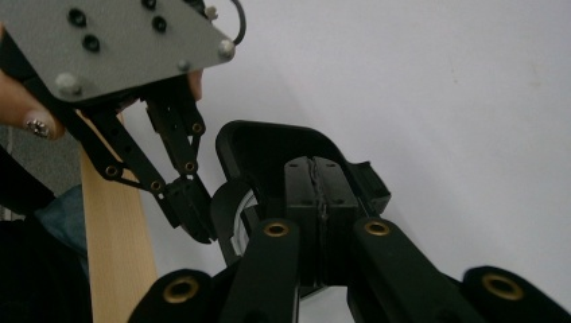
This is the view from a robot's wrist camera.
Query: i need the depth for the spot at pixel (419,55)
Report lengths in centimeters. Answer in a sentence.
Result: The spot at pixel (419,55) lies at roughly 30.5 cm from the camera.
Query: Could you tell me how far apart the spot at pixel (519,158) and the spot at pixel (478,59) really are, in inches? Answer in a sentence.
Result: The 3D distance between the spot at pixel (519,158) and the spot at pixel (478,59) comes to 4.4 in.
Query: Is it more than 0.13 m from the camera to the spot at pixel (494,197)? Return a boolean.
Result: True
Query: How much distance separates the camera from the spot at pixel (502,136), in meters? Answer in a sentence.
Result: The spot at pixel (502,136) lies at roughly 0.256 m from the camera.
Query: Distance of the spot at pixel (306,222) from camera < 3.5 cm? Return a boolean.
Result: False
